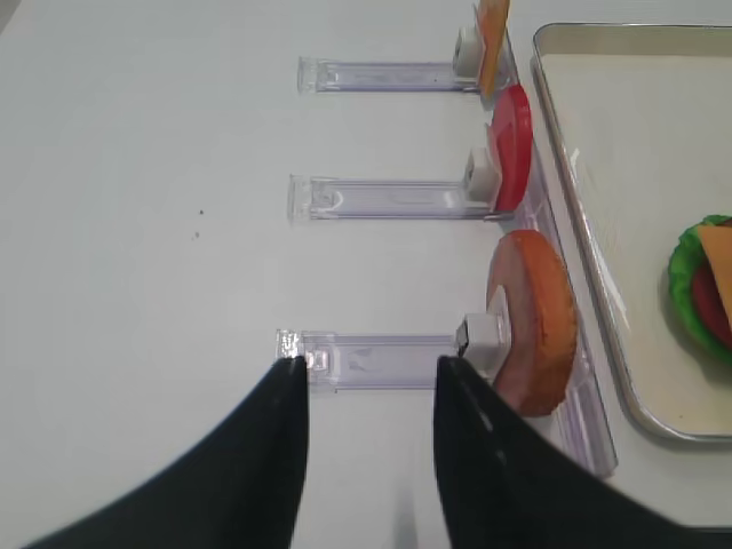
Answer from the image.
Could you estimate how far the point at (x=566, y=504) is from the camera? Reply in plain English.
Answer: Estimated at 6.7 cm.
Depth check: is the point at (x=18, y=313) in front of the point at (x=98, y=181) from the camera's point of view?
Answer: yep
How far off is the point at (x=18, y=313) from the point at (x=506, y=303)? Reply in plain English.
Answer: Best guess: 29.5 cm.
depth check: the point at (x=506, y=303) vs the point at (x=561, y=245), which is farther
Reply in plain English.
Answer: I think the point at (x=561, y=245).
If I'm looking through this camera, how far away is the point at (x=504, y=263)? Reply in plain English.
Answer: That's 29.4 cm.
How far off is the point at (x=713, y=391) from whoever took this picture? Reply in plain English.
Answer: 33.1 cm from the camera.
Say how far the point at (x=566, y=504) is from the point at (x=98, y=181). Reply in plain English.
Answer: Estimated: 41.9 cm.
